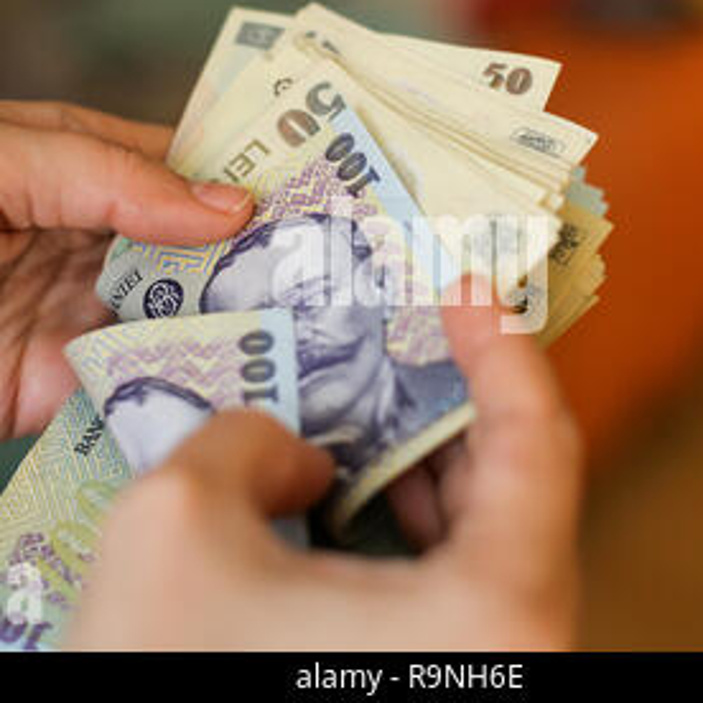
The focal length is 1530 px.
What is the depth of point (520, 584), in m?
0.275
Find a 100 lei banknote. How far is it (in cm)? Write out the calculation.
Pixel: (327, 289)
Opposite edges: (245, 141), (418, 457)
Size in pixels = sqrt((418 - 245)**2 + (457 - 141)**2) = 360 px
True size ~ 8.2 cm
Depth = focal length * true size / size in pixels = 1530 * 8.2 / 360 = 34.8 cm
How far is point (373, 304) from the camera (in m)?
0.342
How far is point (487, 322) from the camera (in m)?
0.306
